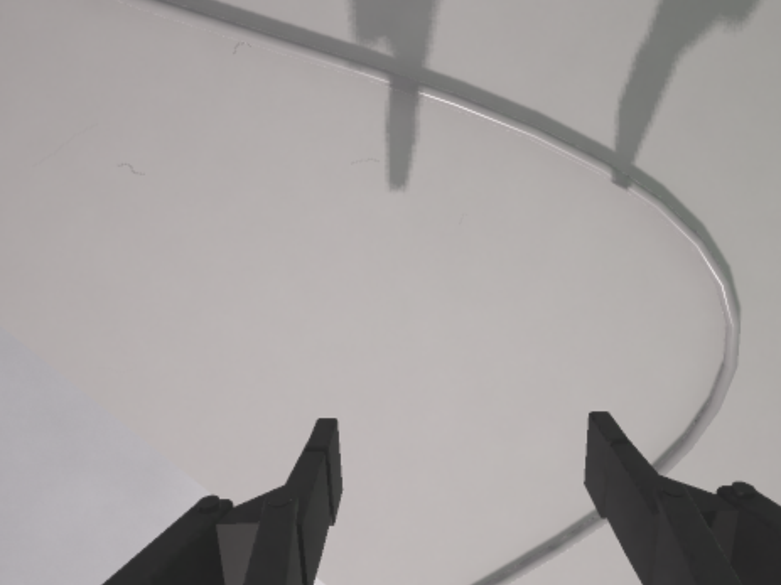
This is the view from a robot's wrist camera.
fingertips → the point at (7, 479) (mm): 212
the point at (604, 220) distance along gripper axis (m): 0.072
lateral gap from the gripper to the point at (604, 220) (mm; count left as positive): -60
